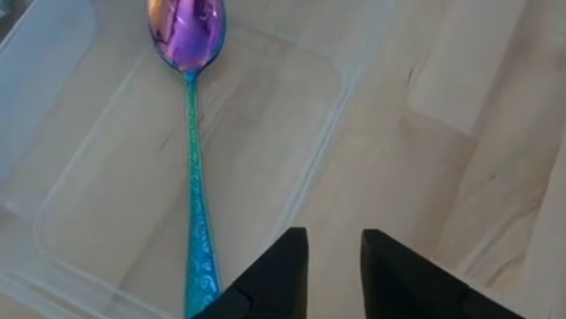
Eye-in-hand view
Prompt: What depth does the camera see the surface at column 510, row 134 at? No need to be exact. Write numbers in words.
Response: Twenty-seven centimetres

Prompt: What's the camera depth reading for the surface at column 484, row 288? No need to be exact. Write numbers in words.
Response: Twenty-four centimetres

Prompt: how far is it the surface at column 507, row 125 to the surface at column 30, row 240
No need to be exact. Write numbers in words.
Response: Twenty-seven centimetres

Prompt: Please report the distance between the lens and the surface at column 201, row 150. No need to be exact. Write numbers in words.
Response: Twenty-six centimetres

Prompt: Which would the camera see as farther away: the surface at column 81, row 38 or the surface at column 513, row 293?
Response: The surface at column 81, row 38

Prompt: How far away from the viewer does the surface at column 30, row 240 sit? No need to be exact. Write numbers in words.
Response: Twenty-four centimetres

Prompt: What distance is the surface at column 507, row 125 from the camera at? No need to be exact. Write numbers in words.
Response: Twenty-eight centimetres

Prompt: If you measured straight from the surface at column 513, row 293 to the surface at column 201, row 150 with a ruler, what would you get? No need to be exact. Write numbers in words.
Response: Nineteen centimetres

